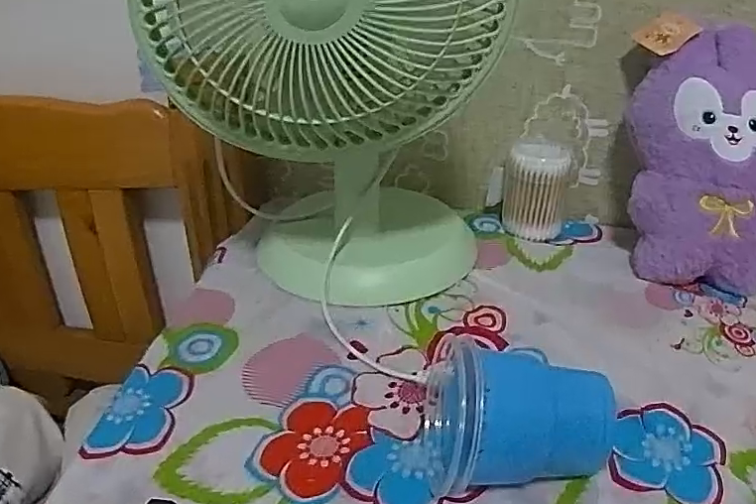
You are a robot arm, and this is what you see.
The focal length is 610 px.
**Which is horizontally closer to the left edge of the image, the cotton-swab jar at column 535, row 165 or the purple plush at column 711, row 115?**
The cotton-swab jar.

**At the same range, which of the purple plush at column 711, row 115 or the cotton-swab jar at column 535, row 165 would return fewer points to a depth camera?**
The cotton-swab jar.

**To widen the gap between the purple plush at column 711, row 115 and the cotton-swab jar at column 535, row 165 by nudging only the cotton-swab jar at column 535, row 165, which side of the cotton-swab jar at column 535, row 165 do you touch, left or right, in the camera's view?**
Right.

